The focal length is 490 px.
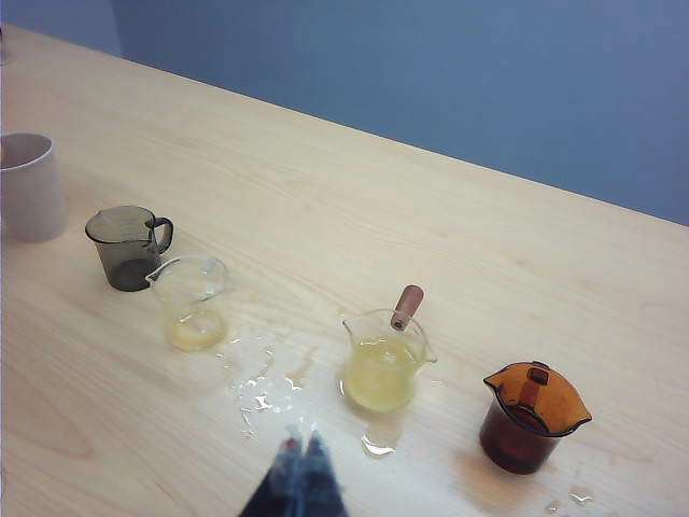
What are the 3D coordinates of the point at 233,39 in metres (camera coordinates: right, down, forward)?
(-0.500, -0.924, 2.090)

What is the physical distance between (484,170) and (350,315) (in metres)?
0.357

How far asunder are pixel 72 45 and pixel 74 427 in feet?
2.860

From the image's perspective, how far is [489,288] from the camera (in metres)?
0.512

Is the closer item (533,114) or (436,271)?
(436,271)

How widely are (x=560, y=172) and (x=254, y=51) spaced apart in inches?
51.78

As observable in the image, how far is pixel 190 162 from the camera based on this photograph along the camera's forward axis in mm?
659

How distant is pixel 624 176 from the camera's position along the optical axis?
1642 millimetres

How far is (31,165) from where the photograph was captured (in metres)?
0.456

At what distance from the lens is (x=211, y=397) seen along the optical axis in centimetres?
38.7

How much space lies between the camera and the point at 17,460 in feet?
1.106

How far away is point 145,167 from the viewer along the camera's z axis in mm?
640

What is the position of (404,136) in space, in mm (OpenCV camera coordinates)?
(211, -476, 1932)

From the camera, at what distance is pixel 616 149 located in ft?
5.270

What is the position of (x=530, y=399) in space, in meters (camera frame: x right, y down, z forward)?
(0.136, 0.108, 0.373)

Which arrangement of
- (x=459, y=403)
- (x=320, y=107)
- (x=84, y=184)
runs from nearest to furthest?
(x=459, y=403) < (x=84, y=184) < (x=320, y=107)

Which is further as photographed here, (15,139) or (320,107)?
(320,107)

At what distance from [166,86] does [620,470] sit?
83.4 cm

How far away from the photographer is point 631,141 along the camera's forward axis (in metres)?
1.573

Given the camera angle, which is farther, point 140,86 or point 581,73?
point 581,73

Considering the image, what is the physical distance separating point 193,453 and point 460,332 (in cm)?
25.1

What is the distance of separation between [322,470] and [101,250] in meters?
0.268

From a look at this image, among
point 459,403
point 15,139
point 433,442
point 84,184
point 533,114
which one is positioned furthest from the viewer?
point 533,114
